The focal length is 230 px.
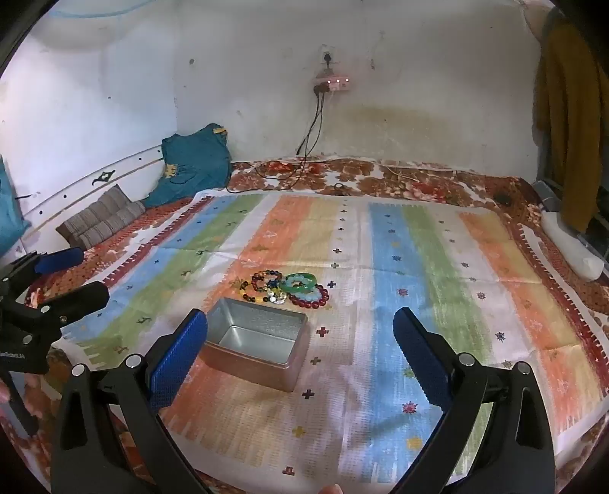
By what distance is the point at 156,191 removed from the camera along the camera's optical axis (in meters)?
0.927

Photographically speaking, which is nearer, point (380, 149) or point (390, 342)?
point (390, 342)

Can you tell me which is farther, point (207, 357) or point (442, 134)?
point (442, 134)

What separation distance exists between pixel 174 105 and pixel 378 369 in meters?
1.670

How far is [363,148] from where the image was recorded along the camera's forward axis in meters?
1.038

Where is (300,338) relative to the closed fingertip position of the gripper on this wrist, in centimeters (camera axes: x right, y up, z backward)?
(-0.6, -7.7, -15.3)

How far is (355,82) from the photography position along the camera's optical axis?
86.5 centimetres

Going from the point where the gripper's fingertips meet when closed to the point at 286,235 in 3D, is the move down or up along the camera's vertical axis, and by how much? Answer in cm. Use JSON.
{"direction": "up", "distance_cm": 7.3}

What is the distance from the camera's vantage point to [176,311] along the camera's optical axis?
39.4 centimetres

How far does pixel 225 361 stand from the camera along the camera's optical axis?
0.276 m

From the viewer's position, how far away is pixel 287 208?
0.775m

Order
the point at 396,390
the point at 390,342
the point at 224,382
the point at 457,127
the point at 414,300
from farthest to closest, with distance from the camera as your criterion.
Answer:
the point at 457,127 → the point at 414,300 → the point at 390,342 → the point at 224,382 → the point at 396,390

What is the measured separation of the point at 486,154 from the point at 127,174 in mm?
1833

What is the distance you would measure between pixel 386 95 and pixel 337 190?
535 mm

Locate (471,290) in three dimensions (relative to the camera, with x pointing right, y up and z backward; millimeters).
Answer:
(360, -89, -407)

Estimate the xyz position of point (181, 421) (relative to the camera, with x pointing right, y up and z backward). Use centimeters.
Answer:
(-16.2, -22.8, -21.3)

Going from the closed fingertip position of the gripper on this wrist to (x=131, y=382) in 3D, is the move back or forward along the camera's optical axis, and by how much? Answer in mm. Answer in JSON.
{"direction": "back", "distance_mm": 78}

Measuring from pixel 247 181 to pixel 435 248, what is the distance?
834 millimetres

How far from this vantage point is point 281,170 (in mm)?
1083

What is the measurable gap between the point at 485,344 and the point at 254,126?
1305 mm

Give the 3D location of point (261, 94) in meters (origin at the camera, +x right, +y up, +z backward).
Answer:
(-0.221, 0.803, -1.006)

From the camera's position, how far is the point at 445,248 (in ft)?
1.791

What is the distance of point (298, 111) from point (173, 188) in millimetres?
705

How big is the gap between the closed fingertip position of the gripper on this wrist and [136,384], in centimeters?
9.6

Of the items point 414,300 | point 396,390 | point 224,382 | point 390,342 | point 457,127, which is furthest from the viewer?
point 457,127

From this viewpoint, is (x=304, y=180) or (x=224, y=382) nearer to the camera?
(x=224, y=382)

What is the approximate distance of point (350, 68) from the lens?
0.828m
